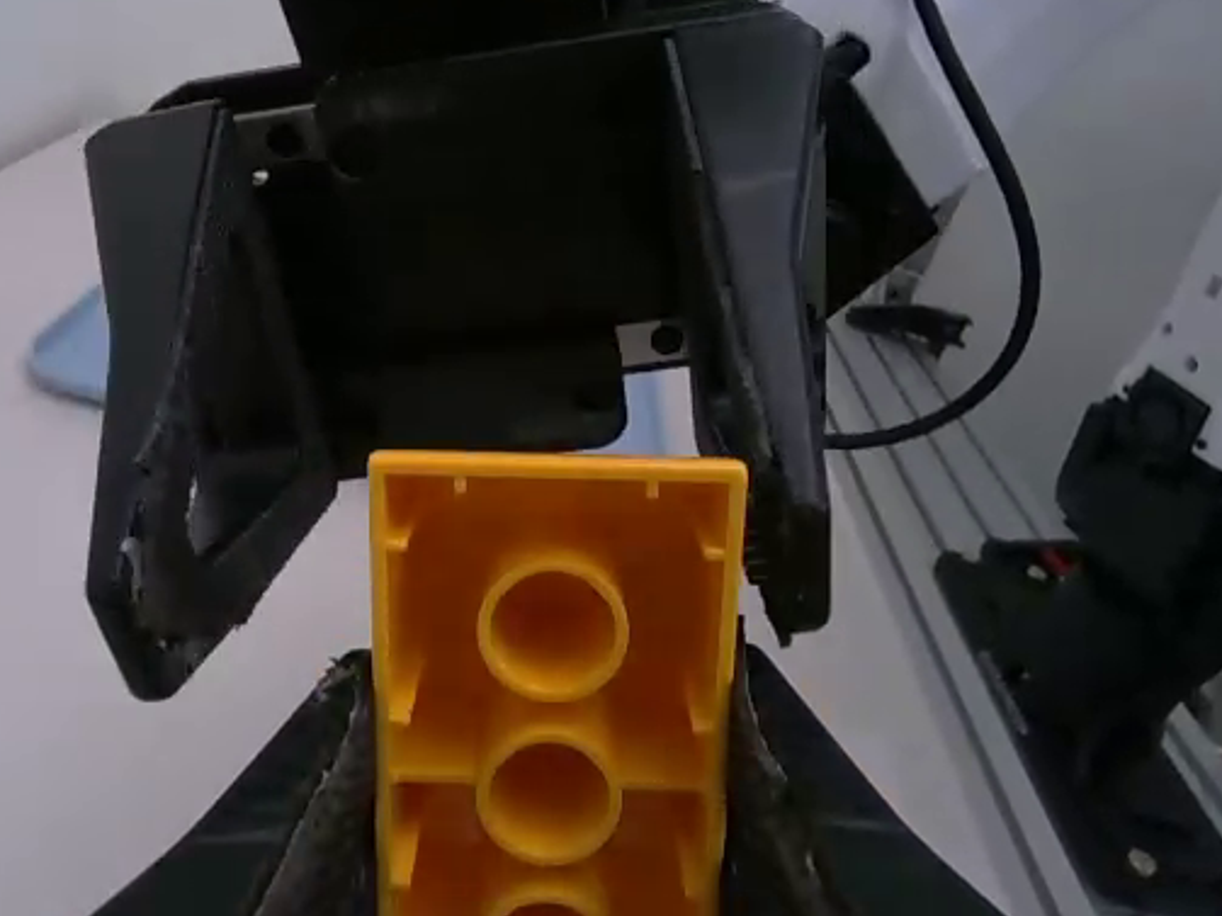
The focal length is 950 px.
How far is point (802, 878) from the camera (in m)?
0.060
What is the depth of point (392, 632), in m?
0.083
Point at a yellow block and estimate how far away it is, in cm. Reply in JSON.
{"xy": [559, 705], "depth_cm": 8.5}
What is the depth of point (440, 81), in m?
0.132
